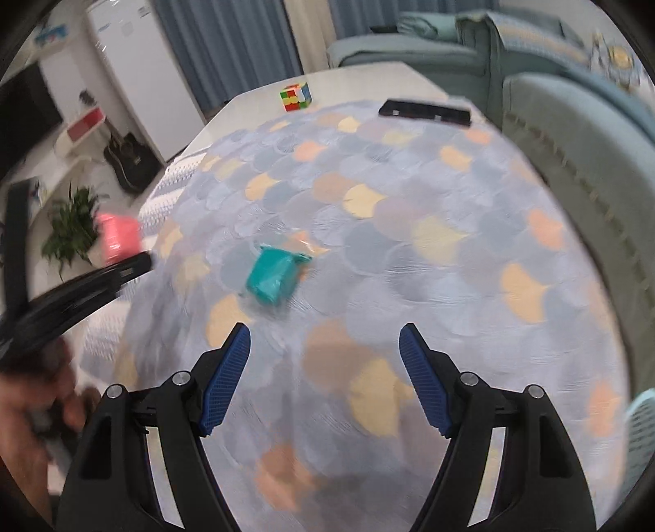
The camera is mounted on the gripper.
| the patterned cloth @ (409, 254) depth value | 213 mm. |
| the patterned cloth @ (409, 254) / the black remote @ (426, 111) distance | 310 mm. |
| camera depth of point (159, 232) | 332 mm. |
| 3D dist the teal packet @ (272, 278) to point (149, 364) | 170 mm. |
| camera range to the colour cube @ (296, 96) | 484 mm. |
